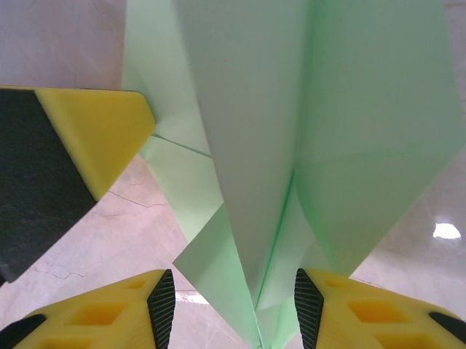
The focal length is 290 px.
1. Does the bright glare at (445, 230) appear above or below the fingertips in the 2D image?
Above.
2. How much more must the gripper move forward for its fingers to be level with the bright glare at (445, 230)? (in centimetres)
Approx. 0.5 centimetres.
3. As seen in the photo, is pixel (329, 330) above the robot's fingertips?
No.
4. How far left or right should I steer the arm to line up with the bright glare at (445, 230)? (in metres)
0.067 metres right.
